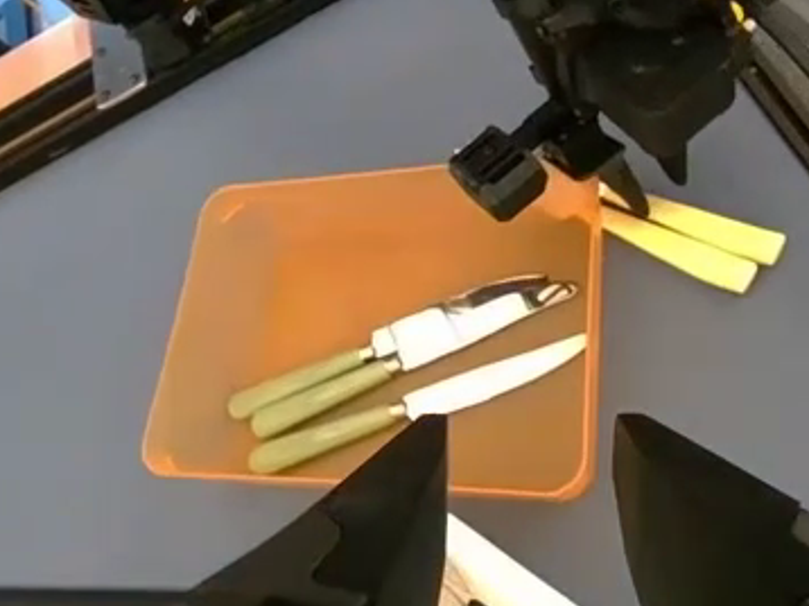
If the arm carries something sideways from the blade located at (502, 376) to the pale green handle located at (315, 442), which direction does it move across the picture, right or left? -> left
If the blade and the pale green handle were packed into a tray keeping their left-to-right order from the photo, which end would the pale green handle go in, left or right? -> left
